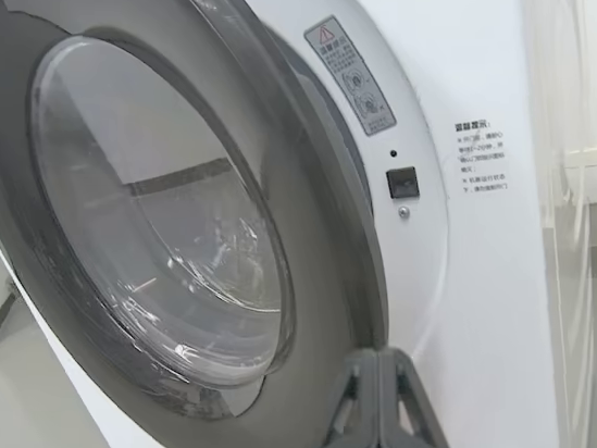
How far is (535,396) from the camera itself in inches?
15.63

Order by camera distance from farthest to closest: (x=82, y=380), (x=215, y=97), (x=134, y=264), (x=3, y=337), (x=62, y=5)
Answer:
(x=3, y=337), (x=82, y=380), (x=134, y=264), (x=62, y=5), (x=215, y=97)

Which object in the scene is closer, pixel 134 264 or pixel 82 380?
pixel 134 264

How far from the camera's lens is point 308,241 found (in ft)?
1.082

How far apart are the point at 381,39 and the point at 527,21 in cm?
9.3

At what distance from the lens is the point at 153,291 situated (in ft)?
1.932

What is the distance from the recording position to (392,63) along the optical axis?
36.8cm

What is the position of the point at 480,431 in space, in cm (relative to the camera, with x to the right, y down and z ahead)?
(15.5, 17.8, 43.4)

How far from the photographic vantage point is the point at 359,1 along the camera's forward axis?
35.4cm

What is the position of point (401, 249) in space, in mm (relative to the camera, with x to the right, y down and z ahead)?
(82, 21, 425)

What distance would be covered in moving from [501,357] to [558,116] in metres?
0.197

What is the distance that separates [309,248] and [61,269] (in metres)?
0.367

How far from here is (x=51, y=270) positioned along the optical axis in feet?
1.950

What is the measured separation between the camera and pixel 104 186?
571 millimetres

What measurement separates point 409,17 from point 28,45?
1.027 feet

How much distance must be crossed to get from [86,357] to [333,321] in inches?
14.94

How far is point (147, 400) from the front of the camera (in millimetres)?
575

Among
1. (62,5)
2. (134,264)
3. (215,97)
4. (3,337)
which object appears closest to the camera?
(215,97)

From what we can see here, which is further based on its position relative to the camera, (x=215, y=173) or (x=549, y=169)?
(x=215, y=173)

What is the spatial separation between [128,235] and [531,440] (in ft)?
1.448

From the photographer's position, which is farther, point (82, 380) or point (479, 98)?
point (82, 380)

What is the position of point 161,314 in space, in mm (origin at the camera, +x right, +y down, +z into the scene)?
(-146, 99, 586)

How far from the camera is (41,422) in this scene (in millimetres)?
1200
